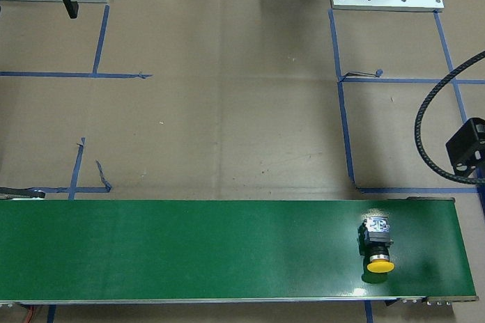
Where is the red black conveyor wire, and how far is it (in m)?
(31, 307), 0.721 m
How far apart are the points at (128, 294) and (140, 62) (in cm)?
47.1
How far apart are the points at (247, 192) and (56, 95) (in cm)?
41.8
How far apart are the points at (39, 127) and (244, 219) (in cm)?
43.1
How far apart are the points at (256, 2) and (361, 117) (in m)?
0.356
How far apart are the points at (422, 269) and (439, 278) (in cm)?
2.6
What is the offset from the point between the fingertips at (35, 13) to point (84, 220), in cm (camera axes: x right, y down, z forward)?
-0.1, 28.2, 16.6
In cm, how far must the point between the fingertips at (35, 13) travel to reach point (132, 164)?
36.1
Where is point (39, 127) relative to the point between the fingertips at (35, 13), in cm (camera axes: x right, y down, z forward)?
-13.9, 14.3, 32.0
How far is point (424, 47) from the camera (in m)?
1.040
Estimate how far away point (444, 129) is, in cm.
94.1
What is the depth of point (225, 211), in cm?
76.7
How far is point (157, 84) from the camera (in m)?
0.959
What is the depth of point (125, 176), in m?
0.859
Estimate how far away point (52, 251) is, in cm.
72.0
